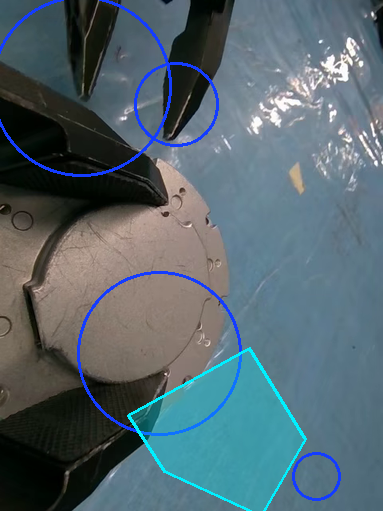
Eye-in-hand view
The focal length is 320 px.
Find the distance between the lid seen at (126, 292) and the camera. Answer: 3.5 inches
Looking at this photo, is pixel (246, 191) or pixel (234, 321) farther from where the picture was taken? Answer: pixel (246, 191)
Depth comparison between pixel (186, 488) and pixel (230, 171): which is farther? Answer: pixel (230, 171)
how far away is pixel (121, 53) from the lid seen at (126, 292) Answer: 7.1 inches
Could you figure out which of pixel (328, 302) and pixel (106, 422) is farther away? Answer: pixel (328, 302)
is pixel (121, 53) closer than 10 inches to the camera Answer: yes
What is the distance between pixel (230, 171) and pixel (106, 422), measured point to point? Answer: 8.0 inches
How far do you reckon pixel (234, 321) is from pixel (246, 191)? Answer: 4.1 inches
